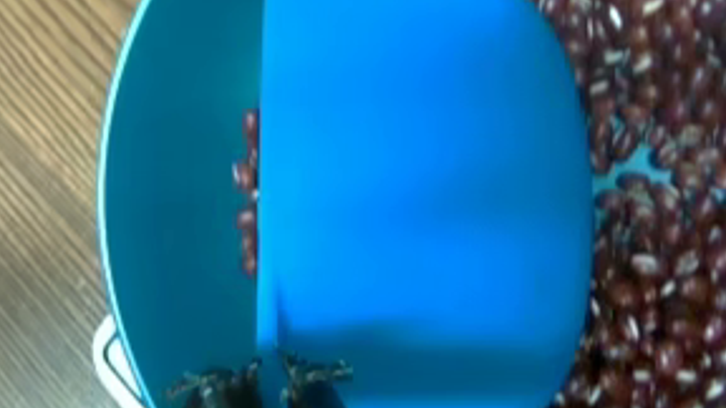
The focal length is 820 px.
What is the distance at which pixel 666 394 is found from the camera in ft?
0.621

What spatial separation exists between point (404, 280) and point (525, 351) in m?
0.020

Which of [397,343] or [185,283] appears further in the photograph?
[185,283]

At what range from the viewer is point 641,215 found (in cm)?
19.6

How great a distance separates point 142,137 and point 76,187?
0.426ft

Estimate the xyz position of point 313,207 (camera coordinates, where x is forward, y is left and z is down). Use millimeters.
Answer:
(107, 7, 0)

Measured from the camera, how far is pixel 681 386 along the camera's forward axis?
0.617ft

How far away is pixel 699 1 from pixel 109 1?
19.9 centimetres

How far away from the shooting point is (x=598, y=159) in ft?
0.653

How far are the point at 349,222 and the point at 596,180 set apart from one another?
11.2cm

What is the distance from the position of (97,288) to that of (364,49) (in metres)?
0.212

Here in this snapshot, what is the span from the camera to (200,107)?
0.191 metres

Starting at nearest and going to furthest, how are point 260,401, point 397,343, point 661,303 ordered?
1. point 260,401
2. point 397,343
3. point 661,303

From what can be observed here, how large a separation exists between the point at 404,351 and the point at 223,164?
10.5 centimetres

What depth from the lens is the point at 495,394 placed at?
0.116m

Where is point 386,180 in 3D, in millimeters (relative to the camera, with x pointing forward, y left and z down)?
(110, -3, -3)

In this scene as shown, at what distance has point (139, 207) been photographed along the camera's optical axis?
180 millimetres

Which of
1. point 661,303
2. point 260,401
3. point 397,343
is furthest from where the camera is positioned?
point 661,303

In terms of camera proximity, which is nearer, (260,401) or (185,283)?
(260,401)

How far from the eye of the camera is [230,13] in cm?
18.5

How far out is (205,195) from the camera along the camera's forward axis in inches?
7.84

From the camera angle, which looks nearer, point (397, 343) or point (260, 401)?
point (260, 401)

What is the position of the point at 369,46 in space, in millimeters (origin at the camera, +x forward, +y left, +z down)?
(112, -1, -22)
